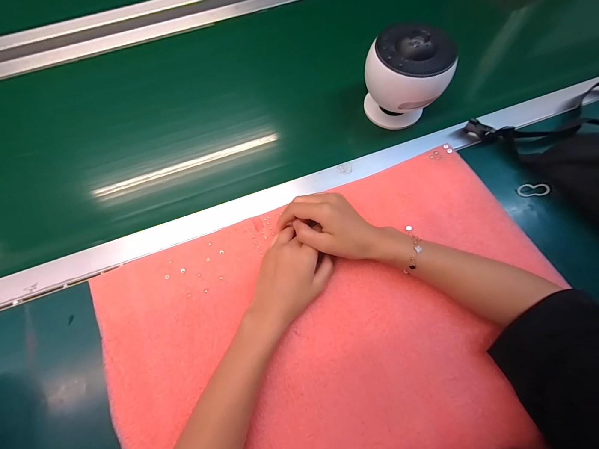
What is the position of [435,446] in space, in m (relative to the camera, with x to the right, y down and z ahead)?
(0.134, 0.219, 0.262)

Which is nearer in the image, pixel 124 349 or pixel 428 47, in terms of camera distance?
pixel 124 349

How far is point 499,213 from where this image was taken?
1.157ft

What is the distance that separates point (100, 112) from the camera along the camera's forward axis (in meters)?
0.90

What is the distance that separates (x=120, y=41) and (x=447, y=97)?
1.16 meters

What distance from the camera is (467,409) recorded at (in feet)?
0.90

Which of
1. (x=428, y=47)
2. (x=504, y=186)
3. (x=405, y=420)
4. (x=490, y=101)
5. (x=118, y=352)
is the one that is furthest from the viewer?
(x=490, y=101)

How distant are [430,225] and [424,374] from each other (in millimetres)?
178

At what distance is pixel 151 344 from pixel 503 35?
1363 mm

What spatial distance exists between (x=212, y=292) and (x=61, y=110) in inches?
36.89

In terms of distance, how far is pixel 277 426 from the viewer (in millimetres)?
277

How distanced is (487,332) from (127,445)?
40.5 cm

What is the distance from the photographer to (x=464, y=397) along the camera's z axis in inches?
10.93

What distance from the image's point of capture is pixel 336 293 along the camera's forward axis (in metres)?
0.32

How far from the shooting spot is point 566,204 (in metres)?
0.36

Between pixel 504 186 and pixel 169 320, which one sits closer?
pixel 169 320

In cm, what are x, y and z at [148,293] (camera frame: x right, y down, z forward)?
(-18.7, 8.6, 32.8)

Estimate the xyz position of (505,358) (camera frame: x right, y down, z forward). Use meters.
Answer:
(0.208, 0.136, 0.268)

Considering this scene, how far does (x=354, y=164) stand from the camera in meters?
0.40

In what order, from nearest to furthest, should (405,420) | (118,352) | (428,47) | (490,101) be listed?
(405,420)
(118,352)
(428,47)
(490,101)

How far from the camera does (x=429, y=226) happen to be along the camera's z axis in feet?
1.16

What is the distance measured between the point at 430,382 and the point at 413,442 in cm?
5.8
